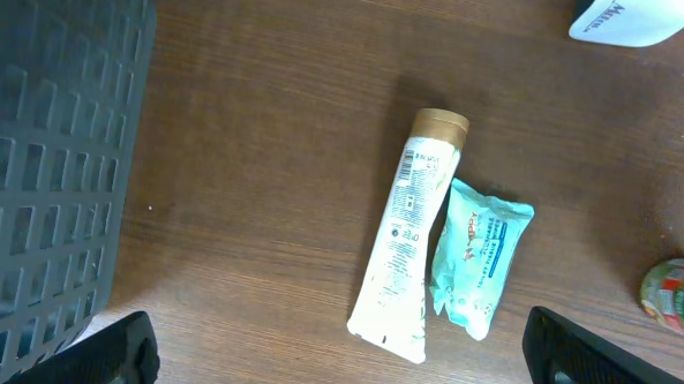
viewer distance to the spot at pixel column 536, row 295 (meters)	0.358
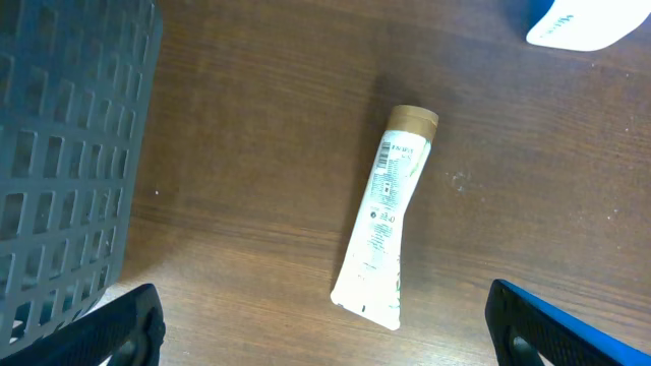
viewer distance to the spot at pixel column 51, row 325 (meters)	0.235
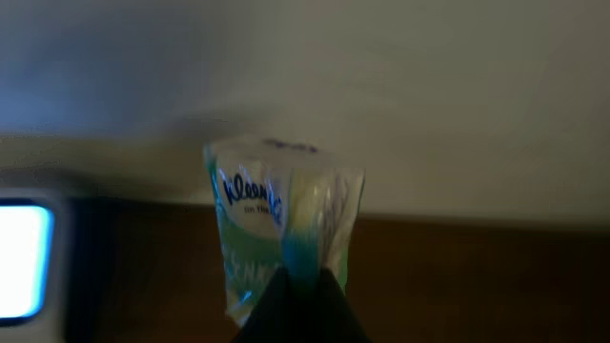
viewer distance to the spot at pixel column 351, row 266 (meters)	0.296
